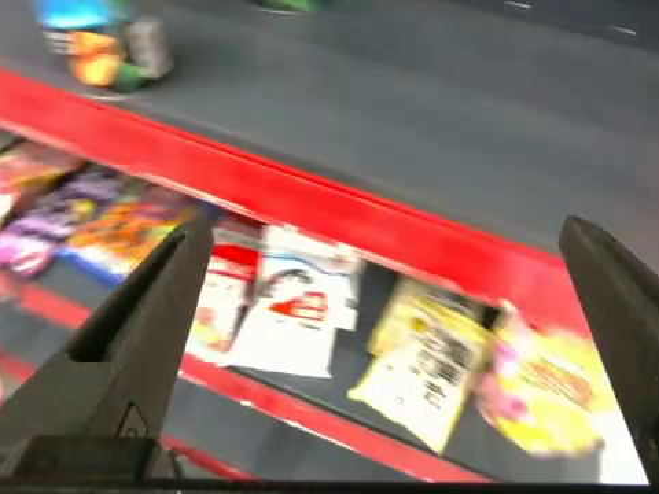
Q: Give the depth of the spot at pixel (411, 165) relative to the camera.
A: Maybe 276 millimetres.
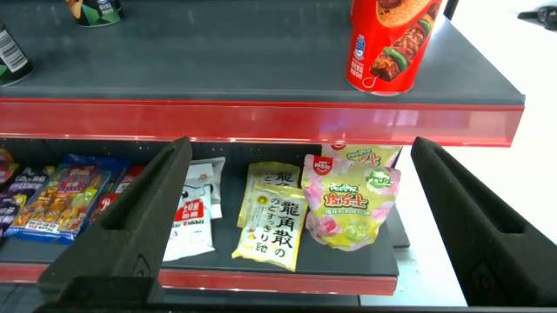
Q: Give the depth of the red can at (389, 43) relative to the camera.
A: Maybe 230 millimetres.
